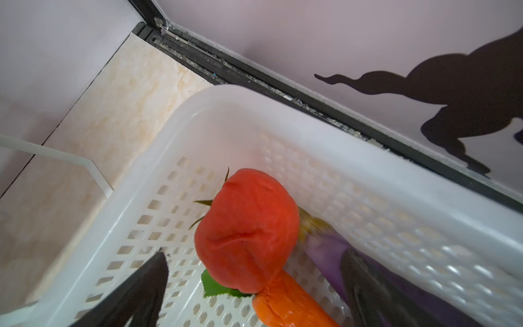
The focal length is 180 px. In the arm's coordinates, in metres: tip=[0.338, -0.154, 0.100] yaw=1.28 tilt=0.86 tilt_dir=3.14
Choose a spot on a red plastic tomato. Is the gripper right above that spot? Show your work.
Red plastic tomato: pixel (246, 226)
Spot straight below the gripper: (255, 257)
Gap right in the image ≈ -0.004 m
Gap up in the image ≈ 0.016 m
Image right, in the arm's axes = (cos(yaw), sin(yaw)) = (cos(1.28), sin(1.28)) = (0.287, 0.958)
Image up, in the arm's axes = (-sin(yaw), cos(yaw)) = (-0.958, 0.287)
Move = gap right * image right + gap up * image up = -0.004 * (0.287, 0.958) + 0.016 * (-0.958, 0.287) = (-0.016, 0.001) m
New position = tip + move = (0.338, -0.154) + (-0.016, 0.001) = (0.322, -0.153) m
Distance to move = sqrt((-0.016)^2 + 0.001^2) = 0.016 m
Lined up (within 0.02 m)? 0.016 < 0.02, so yes
